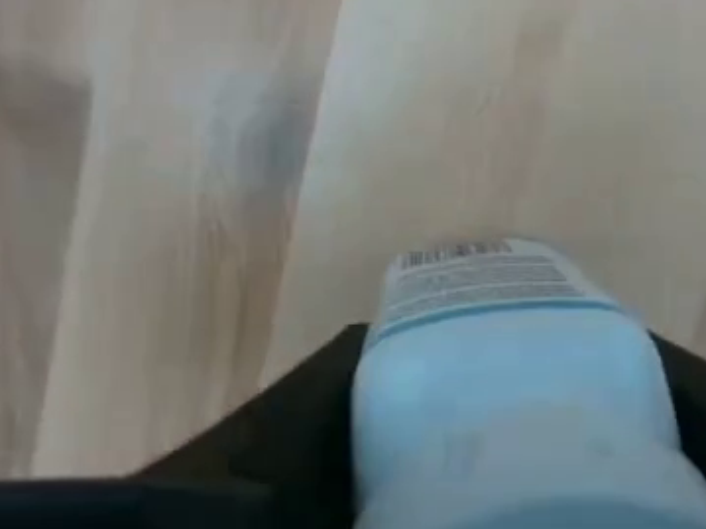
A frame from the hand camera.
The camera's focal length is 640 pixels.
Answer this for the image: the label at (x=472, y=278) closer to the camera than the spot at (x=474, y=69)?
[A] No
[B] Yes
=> [B]
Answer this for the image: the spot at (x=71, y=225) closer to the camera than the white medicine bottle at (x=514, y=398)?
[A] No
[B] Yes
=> [A]
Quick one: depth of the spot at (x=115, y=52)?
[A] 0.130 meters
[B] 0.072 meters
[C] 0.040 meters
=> [A]
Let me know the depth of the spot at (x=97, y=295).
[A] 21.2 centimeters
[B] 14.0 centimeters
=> [B]
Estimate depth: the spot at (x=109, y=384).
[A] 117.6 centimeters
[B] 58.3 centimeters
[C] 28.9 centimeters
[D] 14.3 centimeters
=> [D]
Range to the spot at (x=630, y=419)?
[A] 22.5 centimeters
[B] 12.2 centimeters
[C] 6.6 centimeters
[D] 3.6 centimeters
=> [C]
